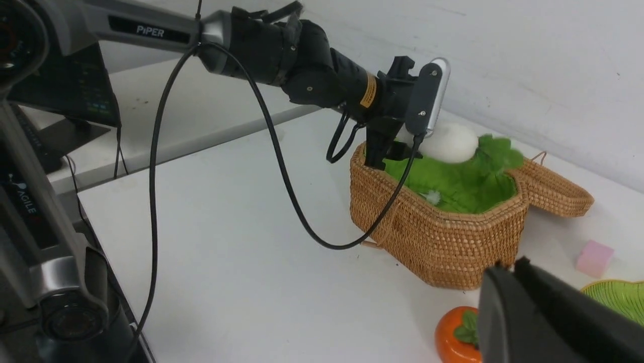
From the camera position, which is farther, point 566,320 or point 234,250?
point 234,250

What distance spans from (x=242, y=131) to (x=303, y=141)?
16.3 cm

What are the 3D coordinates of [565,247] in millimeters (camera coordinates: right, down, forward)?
(360, 89, 708)

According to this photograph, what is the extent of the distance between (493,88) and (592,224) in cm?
36.1

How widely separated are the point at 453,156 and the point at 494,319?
1.624 ft

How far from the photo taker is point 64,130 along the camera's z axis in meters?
1.120

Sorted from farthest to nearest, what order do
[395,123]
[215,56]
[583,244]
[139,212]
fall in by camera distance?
[139,212]
[583,244]
[395,123]
[215,56]

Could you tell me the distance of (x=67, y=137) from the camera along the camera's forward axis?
1.093m

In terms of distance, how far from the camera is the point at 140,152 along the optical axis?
1.040 meters

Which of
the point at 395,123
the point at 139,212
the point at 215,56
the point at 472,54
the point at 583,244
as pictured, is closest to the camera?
the point at 215,56

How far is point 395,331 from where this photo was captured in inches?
23.28

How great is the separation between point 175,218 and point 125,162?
293 millimetres

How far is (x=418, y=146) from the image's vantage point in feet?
1.713

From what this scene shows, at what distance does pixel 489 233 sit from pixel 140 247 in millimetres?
552

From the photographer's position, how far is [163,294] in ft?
2.203

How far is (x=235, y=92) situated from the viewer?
1235 mm

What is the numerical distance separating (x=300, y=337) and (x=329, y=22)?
973 mm

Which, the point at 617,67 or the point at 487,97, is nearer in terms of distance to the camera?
the point at 617,67

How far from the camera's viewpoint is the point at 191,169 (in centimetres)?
96.7

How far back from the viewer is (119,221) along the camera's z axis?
82.9 centimetres

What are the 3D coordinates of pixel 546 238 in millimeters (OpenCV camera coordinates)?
(340, 77, 726)

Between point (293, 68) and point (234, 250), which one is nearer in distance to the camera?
point (293, 68)

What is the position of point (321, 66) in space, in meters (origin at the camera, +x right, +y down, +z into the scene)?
(-0.011, -0.125, 0.466)
